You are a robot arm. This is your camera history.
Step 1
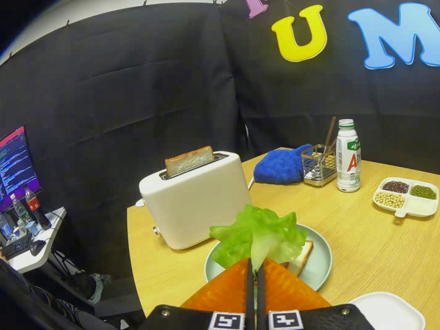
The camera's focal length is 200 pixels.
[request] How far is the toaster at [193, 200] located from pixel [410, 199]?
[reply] The distance from the toaster at [193, 200] to pixel [410, 199] is 46.9 centimeters.
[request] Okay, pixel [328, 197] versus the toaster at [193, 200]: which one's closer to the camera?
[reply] When pixel [328, 197] and the toaster at [193, 200] are compared by distance to the camera, the closer is the toaster at [193, 200].
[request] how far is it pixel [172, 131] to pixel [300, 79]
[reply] Pixel [300, 79] lies at a distance from pixel [172, 131] of about 74.0 centimeters.
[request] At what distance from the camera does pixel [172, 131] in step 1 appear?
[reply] Pixel [172, 131] in step 1 has a depth from the camera of 111.8 centimeters.
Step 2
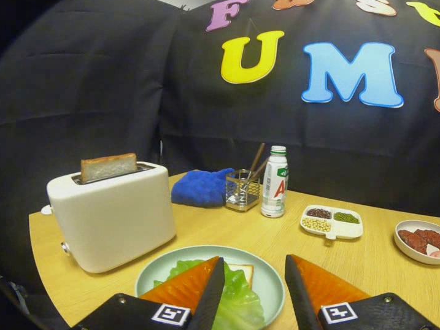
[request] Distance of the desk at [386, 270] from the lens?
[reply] The camera sees the desk at [386, 270] at a depth of 21.4 centimeters.
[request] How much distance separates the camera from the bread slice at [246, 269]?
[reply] The estimated depth of the bread slice at [246, 269] from the camera is 26.4 centimeters.
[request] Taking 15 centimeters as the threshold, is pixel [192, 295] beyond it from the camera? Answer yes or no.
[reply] No.
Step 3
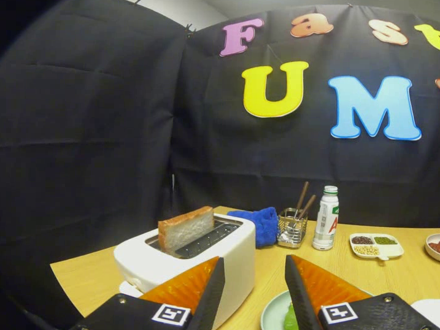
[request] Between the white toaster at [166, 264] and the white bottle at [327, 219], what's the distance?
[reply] A string stretched from the white toaster at [166, 264] to the white bottle at [327, 219] would measure 42.7 centimeters.
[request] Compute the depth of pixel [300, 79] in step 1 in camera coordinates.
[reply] Seen from the camera, pixel [300, 79] in step 1 lies at a depth of 72.9 centimeters.
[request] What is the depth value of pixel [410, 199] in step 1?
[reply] The distance from the camera to pixel [410, 199] in step 1 is 27.9 centimeters.
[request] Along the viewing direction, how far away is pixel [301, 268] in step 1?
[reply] The distance from the camera to pixel [301, 268] in step 1 is 23.6 centimeters.
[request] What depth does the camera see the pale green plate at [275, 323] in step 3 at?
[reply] The z-distance from the camera to the pale green plate at [275, 323] in step 3 is 20.5 centimeters.
